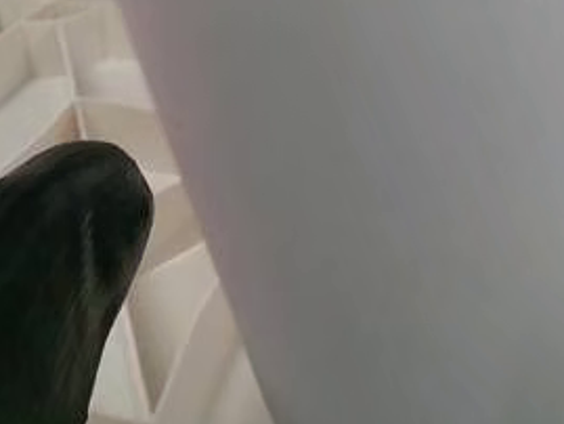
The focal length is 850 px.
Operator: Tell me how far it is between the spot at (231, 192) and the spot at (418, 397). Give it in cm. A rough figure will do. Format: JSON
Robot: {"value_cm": 2}
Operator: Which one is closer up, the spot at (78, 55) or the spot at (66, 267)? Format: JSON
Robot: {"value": "spot at (66, 267)"}
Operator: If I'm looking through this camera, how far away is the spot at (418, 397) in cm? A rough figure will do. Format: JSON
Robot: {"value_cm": 6}
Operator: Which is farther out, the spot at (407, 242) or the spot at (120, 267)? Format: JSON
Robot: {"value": "spot at (120, 267)"}
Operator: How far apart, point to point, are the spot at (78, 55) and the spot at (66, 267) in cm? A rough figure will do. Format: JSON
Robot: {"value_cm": 36}
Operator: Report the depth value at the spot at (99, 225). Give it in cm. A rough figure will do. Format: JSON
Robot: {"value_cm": 8}
